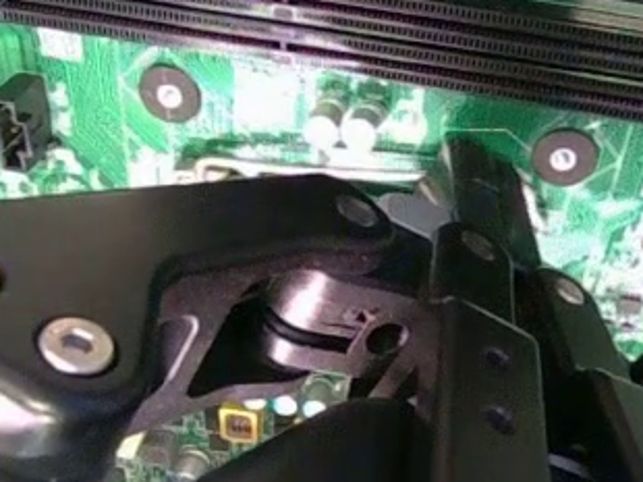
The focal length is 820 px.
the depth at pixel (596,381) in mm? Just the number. 96
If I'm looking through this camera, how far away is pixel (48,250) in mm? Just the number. 82
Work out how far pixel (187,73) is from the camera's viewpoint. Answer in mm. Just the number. 158
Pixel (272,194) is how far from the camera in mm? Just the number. 106
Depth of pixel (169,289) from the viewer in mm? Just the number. 87
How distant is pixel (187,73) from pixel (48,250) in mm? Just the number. 83
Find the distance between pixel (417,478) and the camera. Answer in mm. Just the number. 75
